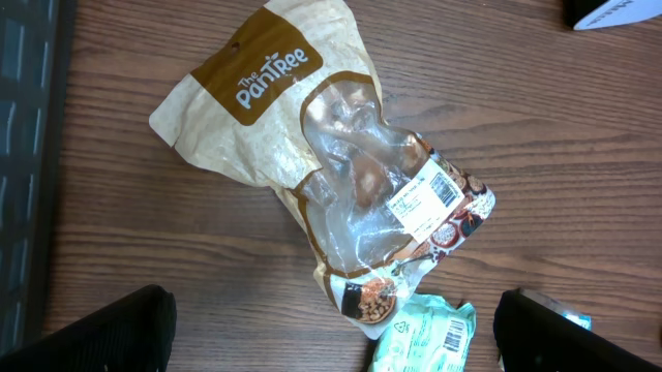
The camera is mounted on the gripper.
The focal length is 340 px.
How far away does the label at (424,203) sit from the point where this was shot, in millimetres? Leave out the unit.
233
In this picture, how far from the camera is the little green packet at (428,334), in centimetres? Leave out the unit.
25.8
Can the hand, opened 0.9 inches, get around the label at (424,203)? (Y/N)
N
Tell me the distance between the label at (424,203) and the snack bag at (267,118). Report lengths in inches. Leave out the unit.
4.7
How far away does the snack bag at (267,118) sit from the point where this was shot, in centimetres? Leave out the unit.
19.9
